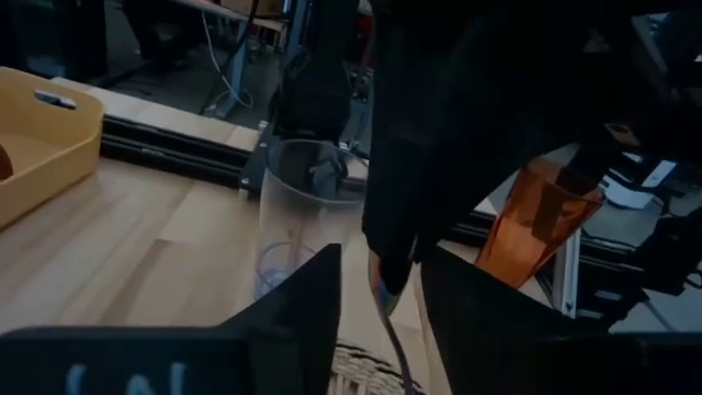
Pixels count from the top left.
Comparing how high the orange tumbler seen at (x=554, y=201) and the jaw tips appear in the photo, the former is higher.
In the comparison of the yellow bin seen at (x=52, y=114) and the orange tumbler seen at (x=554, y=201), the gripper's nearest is the orange tumbler.
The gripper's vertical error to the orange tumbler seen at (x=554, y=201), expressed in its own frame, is 7.5 cm down.
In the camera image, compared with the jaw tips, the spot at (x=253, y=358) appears lower.
